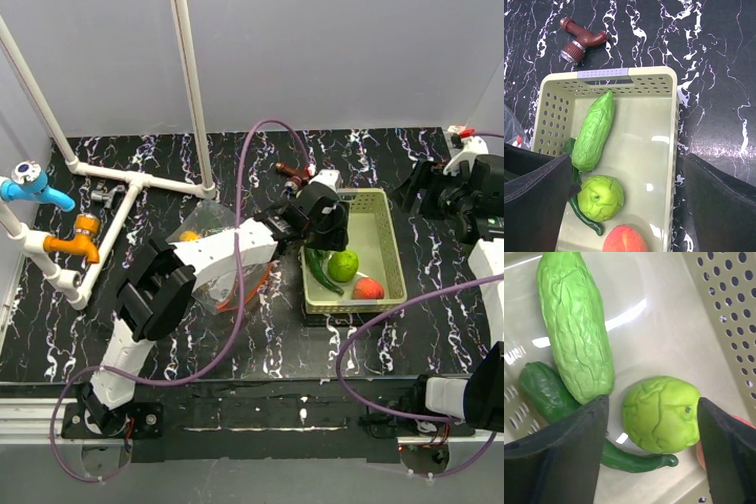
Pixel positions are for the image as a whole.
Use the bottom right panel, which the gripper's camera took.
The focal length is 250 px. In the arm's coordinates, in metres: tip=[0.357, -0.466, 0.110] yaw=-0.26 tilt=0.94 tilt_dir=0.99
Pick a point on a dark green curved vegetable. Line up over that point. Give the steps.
Dark green curved vegetable: at (546, 394)
Going straight down, the gripper lands at: (626, 394)
Error right in the image ~ -0.059 m
Error up in the image ~ 0.002 m
Image right, in the arm's axes = (cos(yaw), sin(yaw)) = (cos(-0.26), sin(-0.26)) = (0.966, -0.257)
Image up, in the arm's axes = (-sin(yaw), cos(yaw)) = (0.257, 0.966)
Move = error right * image right + error up * image up = -0.059 * (0.966, -0.257) + 0.002 * (0.257, 0.966) = (-0.056, 0.017) m
New position = tip + move = (0.357, -0.466) + (-0.056, 0.017) = (0.301, -0.449) m
Distance to move = sqrt((-0.056)**2 + 0.017**2) = 0.059 m
Lined up before moving (within 0.02 m)? 0.059 >= 0.02, so no
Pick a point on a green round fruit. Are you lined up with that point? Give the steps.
Green round fruit: at (660, 413)
Going straight down, the gripper lands at: (626, 394)
Error right in the image ~ 0.018 m
Error up in the image ~ -0.012 m
Image right, in the arm's axes = (cos(yaw), sin(yaw)) = (cos(-0.26), sin(-0.26)) = (0.966, -0.257)
Image up, in the arm's axes = (-sin(yaw), cos(yaw)) = (0.257, 0.966)
Move = error right * image right + error up * image up = 0.018 * (0.966, -0.257) + (-0.012) * (0.257, 0.966) = (0.014, -0.016) m
New position = tip + move = (0.357, -0.466) + (0.014, -0.016) = (0.371, -0.482) m
Distance to move = sqrt(0.014**2 + (-0.016)**2) = 0.021 m
Lined up (within 0.02 m)? 0.021 >= 0.02, so no
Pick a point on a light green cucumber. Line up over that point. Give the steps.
Light green cucumber: at (575, 324)
Going straight down, the gripper lands at: (626, 394)
Error right in the image ~ -0.040 m
Error up in the image ~ 0.050 m
Image right, in the arm's axes = (cos(yaw), sin(yaw)) = (cos(-0.26), sin(-0.26)) = (0.966, -0.257)
Image up, in the arm's axes = (-sin(yaw), cos(yaw)) = (0.257, 0.966)
Move = error right * image right + error up * image up = -0.040 * (0.966, -0.257) + 0.050 * (0.257, 0.966) = (-0.026, 0.059) m
New position = tip + move = (0.357, -0.466) + (-0.026, 0.059) = (0.331, -0.407) m
Distance to move = sqrt((-0.026)**2 + 0.059**2) = 0.064 m
Lined up before moving (within 0.02 m)? 0.064 >= 0.02, so no
